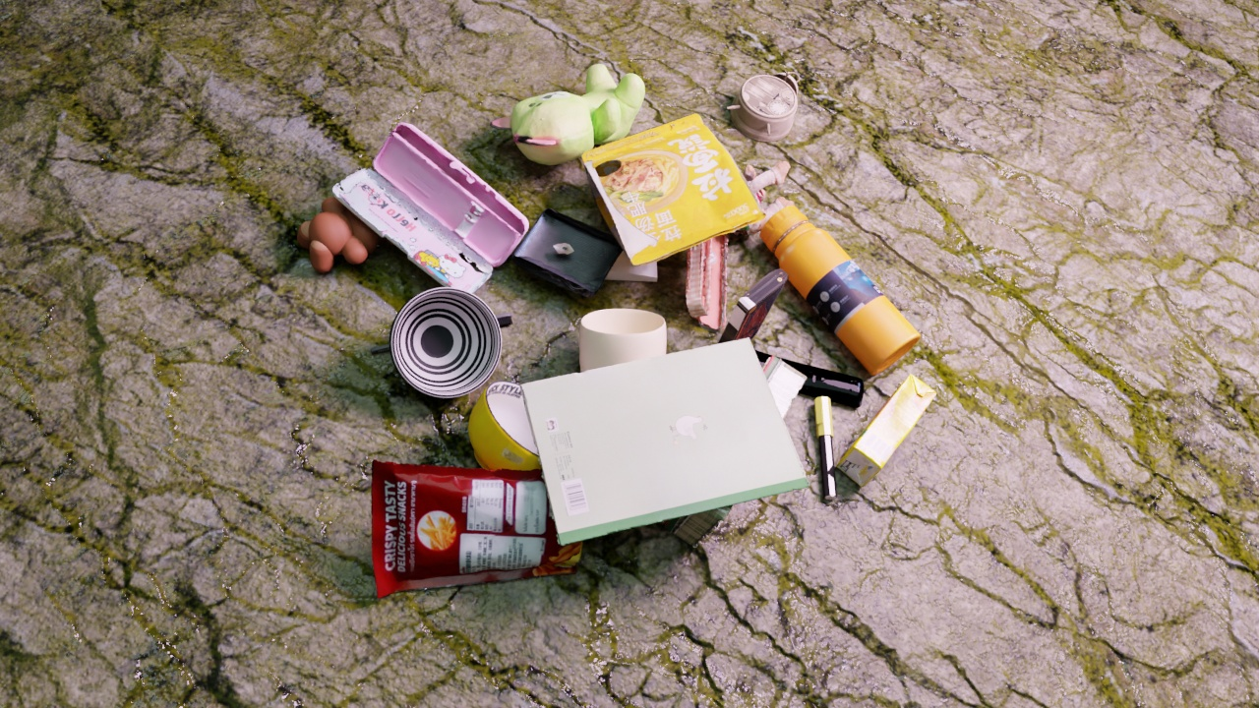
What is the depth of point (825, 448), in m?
1.038
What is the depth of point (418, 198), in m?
1.040
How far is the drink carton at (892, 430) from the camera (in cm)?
104.9
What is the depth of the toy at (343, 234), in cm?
107.7
